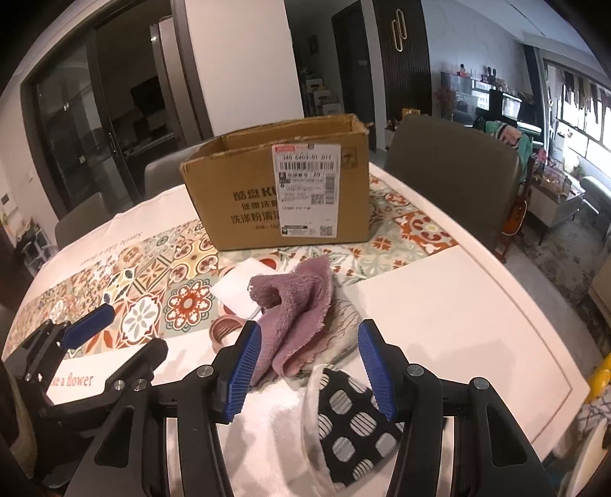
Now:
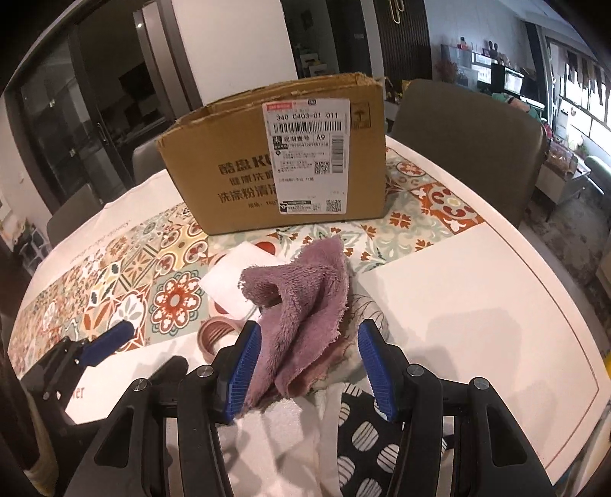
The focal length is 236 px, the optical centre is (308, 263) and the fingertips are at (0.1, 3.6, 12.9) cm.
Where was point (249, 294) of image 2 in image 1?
[255, 296]
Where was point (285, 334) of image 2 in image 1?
[282, 323]
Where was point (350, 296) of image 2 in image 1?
[334, 300]
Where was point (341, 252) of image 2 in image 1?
[329, 267]
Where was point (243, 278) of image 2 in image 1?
[251, 283]
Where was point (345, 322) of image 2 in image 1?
[328, 317]
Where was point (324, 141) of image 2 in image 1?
[320, 178]
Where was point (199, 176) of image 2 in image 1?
[216, 200]
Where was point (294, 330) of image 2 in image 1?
[290, 321]
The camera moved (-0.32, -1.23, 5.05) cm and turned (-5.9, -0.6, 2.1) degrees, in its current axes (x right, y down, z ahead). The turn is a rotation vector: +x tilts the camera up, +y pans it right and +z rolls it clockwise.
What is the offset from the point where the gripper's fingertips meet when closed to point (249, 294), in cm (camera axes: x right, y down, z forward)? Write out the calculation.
Match in image 1: (255, 296)
Lens distortion: small
Corrected for the turn = (255, 296) rotated by (5.9, 0.6, -2.1) degrees = (259, 273)
Parallax in y = 273 - 294 = -21 px
Pixels from centre = 273 - 263 = 10 px
Depth = (focal length * move down - pixels from centre * move ahead) / parallax = (236 * (-1.23) - 10 * 5.05) / (-21) = (-290.28 - 50.5) / (-21) = -340.78 / (-21) = 16.2 cm
Right of the camera: about -4.2 cm
Down from the camera: about 2.2 cm
Offset = (right, down, depth) - fingertips = (-4.2, 2.2, 16.2) - (0.1, 3.6, 12.9) = (-4.3, -1.4, 3.3) cm
If I closed now, would that point be between the fingertips? no
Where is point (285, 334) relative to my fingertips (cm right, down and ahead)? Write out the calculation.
Match in image 1: (282, 323)
Lens distortion: small
Corrected for the turn = (282, 323) rotated by (5.9, 0.6, -2.1) degrees = (287, 298)
Parallax in y = 298 - 334 = -36 px
Pixels from centre = 298 - 263 = 35 px
Depth = (focal length * move down - pixels from centre * move ahead) / parallax = (236 * (-1.23) - 35 * 5.05) / (-36) = (-290.28 - 176.75) / (-36) = -467.03 / (-36) = 13.0 cm
Right of the camera: about -1.4 cm
Down from the camera: about 4.0 cm
Offset = (right, down, depth) - fingertips = (-1.4, 4.0, 13.0) - (0.1, 3.6, 12.9) = (-1.5, 0.4, 0.1) cm
If I closed now, would that point be between the fingertips? yes
